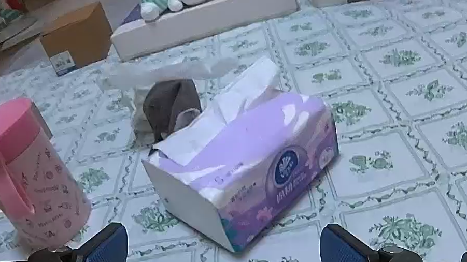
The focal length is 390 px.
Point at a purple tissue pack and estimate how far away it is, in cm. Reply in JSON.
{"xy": [269, 154], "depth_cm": 28.1}
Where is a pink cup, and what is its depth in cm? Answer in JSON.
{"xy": [7, 146], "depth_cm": 30.4}
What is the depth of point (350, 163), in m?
0.331
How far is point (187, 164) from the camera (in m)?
0.286
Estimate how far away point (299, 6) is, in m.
0.698
